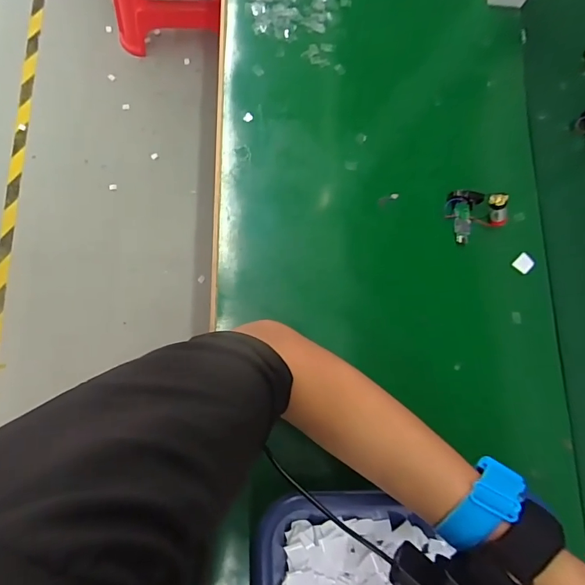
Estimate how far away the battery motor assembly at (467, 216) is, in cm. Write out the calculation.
Edges: (445, 216), (508, 216)
Physical size ≈ 6.3 cm
Size in the image = 508 − 445 = 63 px
Focal length ≈ 420 px
Distance = focal length × physical size ÷ size in the image = 420 × 6.3 ÷ 63 = 42.0 cm
